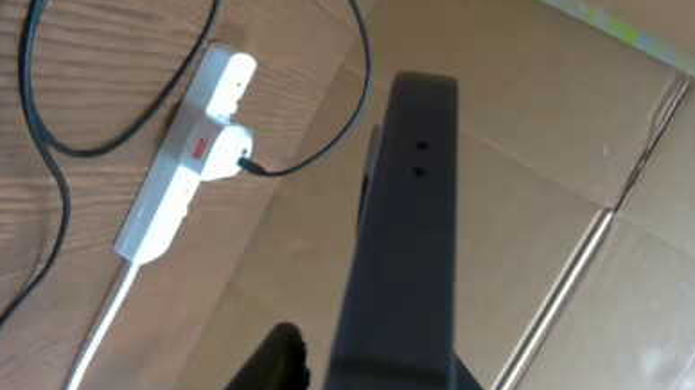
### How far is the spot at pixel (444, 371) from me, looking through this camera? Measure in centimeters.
It's 6.8cm away.

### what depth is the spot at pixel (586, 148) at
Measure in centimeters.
Maybe 81.4cm.

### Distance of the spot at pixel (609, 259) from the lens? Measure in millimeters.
The camera is 821mm from the spot at pixel (609, 259).

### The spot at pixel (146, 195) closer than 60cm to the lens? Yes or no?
Yes

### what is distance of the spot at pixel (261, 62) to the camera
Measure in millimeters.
Close to 590mm.

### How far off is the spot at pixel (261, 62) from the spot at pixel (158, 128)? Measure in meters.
Somewhere around 0.155m.

